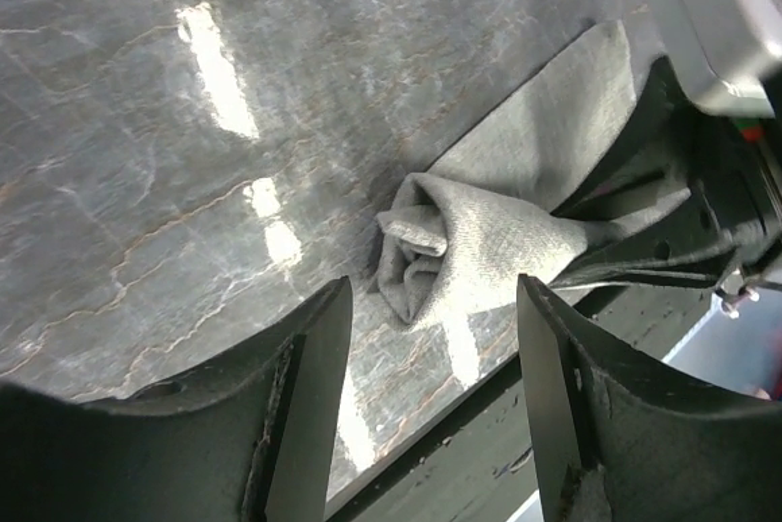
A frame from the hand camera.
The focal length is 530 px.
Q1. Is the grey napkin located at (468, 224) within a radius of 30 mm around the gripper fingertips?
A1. no

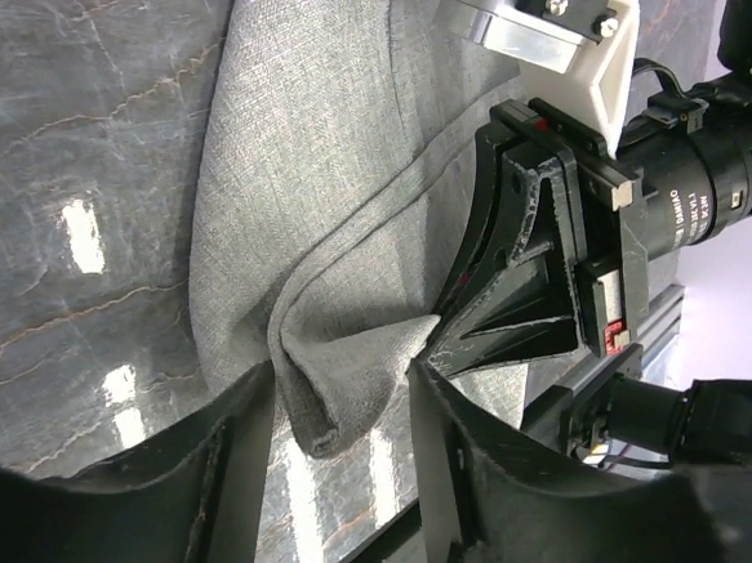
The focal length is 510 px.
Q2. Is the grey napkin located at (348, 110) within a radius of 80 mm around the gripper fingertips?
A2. no

